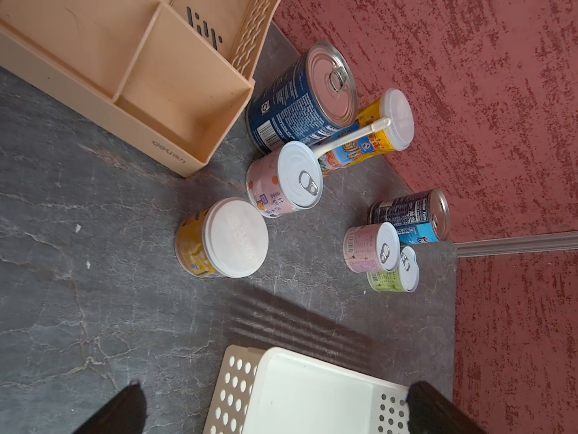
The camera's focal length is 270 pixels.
Determine the physical width of the blue-labelled can at pixel (307,105). No need to be exact.

approx. 9 cm

What's the distance from my viewpoint to the blue-labelled can at pixel (307,105)? No need to be exact.

approx. 28 cm

